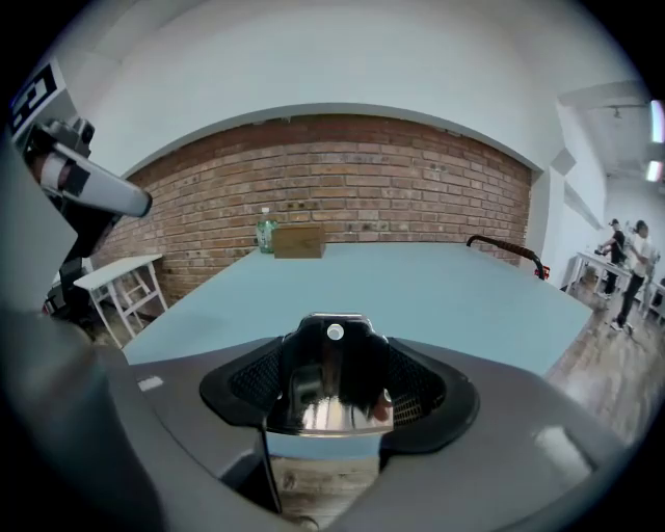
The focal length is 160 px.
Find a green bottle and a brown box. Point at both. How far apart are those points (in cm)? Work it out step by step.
Green bottle: at (264, 225), depth ≈ 60.8 cm
Brown box: at (303, 241), depth ≈ 56.6 cm
Offset across the image ≈ 19.3 cm
Depth offset = 60.8 - 56.6 = 4.2 cm
Total distance = sqrt(offset across the image^2 + depth offset^2) = sqrt(19.3^2 + 4.2^2) = 19.8 cm
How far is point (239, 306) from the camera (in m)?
0.30
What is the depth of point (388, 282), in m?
0.39
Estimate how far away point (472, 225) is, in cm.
78.6
